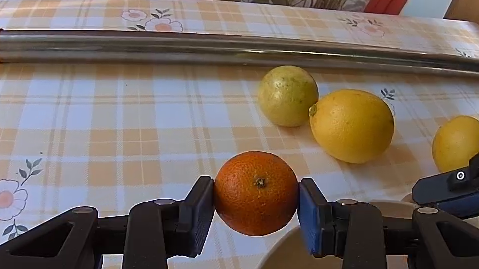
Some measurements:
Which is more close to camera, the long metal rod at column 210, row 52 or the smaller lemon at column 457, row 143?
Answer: the smaller lemon
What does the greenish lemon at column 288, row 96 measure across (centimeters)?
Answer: ~4.7 centimeters
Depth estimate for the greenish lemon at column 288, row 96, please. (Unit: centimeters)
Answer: ~27.4 centimeters
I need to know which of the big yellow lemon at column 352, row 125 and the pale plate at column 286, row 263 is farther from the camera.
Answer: the big yellow lemon
